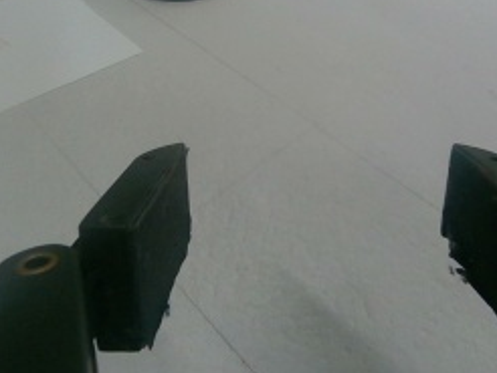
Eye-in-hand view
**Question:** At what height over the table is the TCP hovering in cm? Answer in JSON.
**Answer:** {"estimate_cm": 5.1}

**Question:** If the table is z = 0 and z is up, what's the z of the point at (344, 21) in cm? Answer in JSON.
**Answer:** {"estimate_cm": 0.0}

